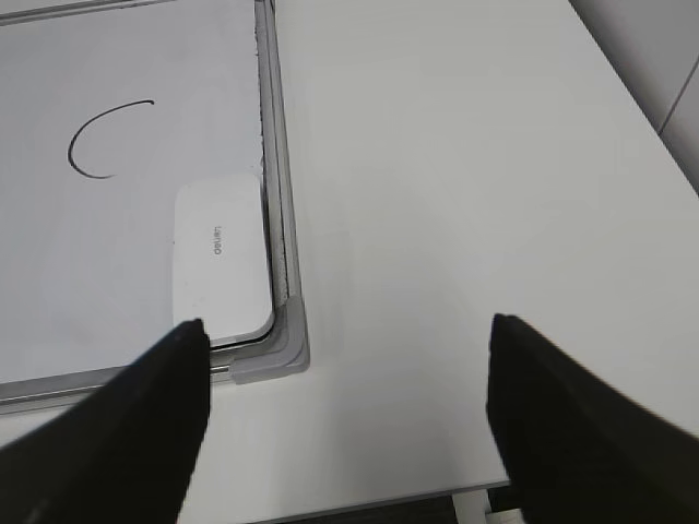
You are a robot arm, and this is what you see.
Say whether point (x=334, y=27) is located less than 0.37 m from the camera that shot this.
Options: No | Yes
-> No
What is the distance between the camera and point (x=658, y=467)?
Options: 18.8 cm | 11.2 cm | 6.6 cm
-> 6.6 cm
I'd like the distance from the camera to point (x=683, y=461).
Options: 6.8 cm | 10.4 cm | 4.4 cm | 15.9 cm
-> 6.8 cm
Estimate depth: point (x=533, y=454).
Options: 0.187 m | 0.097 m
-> 0.097 m
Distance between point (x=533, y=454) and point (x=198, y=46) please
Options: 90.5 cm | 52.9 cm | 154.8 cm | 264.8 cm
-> 52.9 cm
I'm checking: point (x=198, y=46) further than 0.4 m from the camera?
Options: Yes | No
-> Yes
